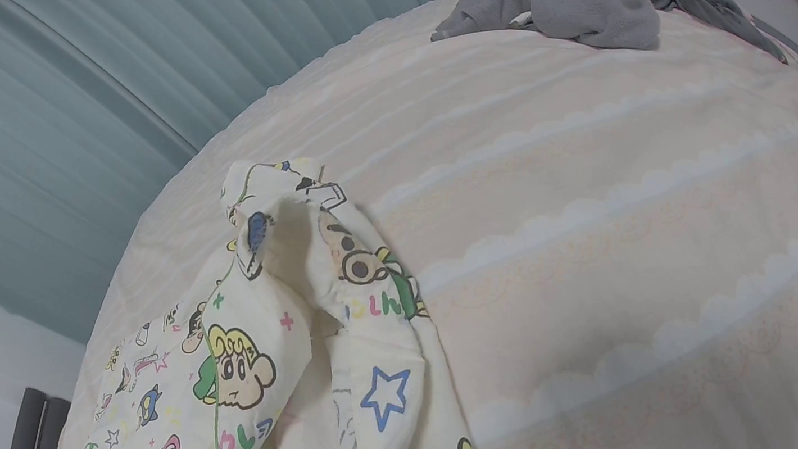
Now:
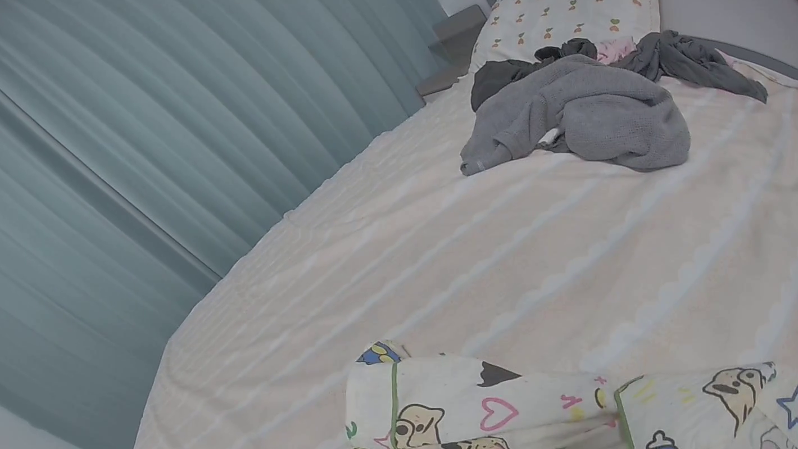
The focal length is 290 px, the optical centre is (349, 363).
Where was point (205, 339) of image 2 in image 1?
[172, 203]
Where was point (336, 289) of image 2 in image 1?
[285, 138]
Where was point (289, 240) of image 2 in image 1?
[265, 109]
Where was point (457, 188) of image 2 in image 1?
[417, 51]
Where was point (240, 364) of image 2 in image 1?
[192, 214]
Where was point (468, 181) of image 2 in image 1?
[429, 46]
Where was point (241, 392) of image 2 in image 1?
[186, 234]
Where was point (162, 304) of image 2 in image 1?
[140, 181]
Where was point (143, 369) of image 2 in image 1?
[118, 248]
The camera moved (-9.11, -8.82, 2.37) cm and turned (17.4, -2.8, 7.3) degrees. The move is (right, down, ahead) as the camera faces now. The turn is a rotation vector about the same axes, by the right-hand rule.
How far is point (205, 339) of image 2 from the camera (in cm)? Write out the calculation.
In image 1: (172, 203)
Lens distortion: too large to triangulate
Estimated depth ≈ 74.2 cm
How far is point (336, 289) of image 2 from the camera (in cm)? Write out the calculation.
In image 1: (285, 138)
Lens distortion: too large to triangulate
Estimated depth ≈ 42.6 cm
